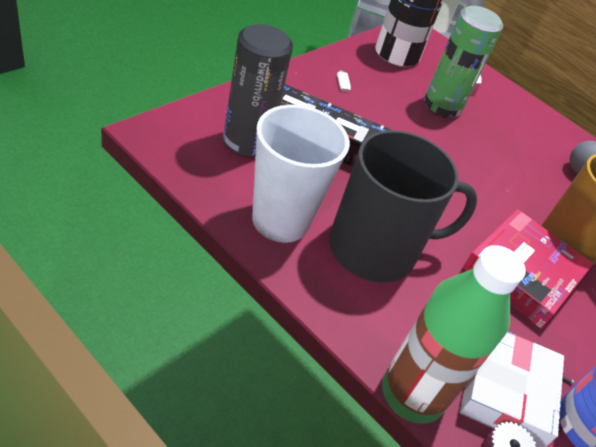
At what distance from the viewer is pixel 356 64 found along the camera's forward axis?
0.854m

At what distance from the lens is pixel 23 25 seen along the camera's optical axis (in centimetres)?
209.0

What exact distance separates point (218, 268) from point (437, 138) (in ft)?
2.997

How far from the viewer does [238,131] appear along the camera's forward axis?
0.657 metres

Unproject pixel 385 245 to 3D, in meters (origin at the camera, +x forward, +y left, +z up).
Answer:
(0.563, -0.078, -0.019)

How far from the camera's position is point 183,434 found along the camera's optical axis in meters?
1.286

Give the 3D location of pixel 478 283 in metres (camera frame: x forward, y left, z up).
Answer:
(0.411, -0.119, -0.039)

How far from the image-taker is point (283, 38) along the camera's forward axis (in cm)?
60.7

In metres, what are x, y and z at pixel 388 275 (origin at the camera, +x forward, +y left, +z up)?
(0.596, -0.086, -0.049)

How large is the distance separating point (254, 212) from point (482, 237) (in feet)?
0.825

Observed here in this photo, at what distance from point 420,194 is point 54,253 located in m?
1.144

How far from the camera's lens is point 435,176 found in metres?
0.591

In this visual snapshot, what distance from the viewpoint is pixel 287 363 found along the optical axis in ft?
4.729

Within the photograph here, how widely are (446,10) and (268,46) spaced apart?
4.125ft

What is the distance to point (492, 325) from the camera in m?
0.419

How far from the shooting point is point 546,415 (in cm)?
50.6
